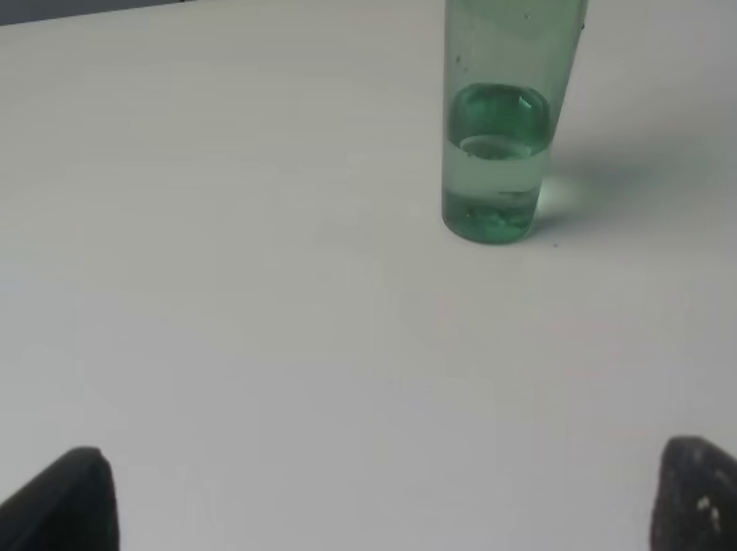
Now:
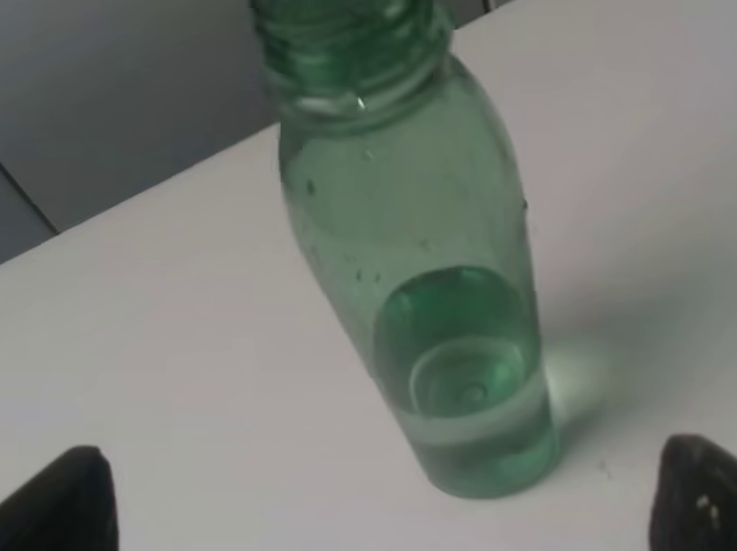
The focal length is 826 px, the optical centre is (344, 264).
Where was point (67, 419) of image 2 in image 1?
[195, 118]
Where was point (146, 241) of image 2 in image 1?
[277, 23]
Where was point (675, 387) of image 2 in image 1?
[619, 216]
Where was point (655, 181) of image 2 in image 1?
[658, 101]
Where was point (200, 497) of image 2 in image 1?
[284, 189]
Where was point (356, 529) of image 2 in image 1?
[385, 234]
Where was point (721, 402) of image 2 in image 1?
[644, 231]
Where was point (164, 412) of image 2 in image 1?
[267, 134]
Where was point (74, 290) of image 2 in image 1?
[214, 38]
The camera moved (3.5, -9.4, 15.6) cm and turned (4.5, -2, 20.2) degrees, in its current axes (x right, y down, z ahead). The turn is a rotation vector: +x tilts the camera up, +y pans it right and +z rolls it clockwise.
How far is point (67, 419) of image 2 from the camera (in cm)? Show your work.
Same point in image 1: (195, 118)
Lens distortion: small
With the camera's turn undone = (195, 118) rotated by (-4.5, 2, -20.2) degrees = (196, 238)
Disparity in y = 238 - 419 = -181 px
Pixels from centre = 238 - 264 = -26 px
Depth = (focal length · move down - pixels from centre · move ahead) / disparity = (826 · (-9.4) - (-26) · 15.6) / (-181) = (-7764.4 - (-405.6)) / (-181) = -7358.8 / (-181) = 40.7 cm
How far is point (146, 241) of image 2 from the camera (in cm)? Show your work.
Same point in image 1: (277, 23)
Lens distortion: small
With the camera's turn undone = (277, 23) rotated by (-4.5, 2, -20.2) degrees = (240, 123)
Disparity in y = 123 - 241 = -118 px
Pixels from centre = 123 - 264 = -141 px
Depth = (focal length · move down - pixels from centre · move ahead) / disparity = (826 · (-9.4) - (-141) · 15.6) / (-118) = (-7764.4 - (-2199.6)) / (-118) = -5564.8 / (-118) = 47.2 cm
